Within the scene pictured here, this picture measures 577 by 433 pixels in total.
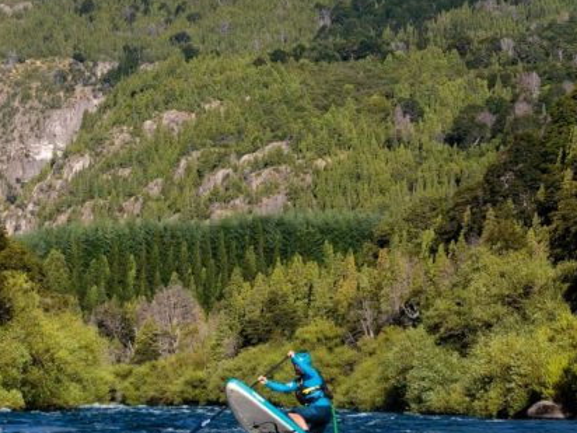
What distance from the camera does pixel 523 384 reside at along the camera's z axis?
222 feet

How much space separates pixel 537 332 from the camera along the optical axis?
71704mm

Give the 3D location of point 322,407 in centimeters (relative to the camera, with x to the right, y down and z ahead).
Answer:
(116, 638, 4234)

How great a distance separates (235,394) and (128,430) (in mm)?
11377

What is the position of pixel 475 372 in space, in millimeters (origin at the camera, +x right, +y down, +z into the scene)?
(10821, 9022, 72445)

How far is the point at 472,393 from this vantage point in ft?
241

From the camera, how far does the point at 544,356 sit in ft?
220

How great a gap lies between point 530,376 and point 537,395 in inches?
45.5

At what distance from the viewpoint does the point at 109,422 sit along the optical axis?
63.4 meters

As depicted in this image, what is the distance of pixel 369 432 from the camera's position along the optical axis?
53.0 m

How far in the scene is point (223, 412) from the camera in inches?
3121

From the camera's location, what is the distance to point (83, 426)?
2234 inches

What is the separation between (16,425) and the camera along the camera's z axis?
5555 centimetres

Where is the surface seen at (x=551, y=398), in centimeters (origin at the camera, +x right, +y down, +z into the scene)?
(1368, 952, 6488)
